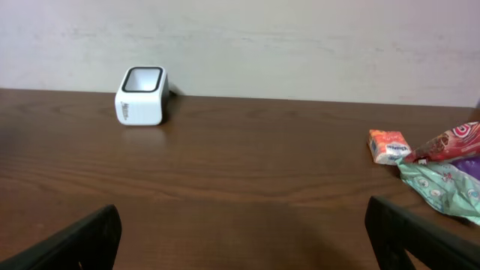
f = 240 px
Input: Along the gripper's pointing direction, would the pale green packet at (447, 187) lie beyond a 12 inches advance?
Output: Nope
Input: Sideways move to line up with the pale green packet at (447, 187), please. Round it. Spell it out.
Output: Eleven inches right
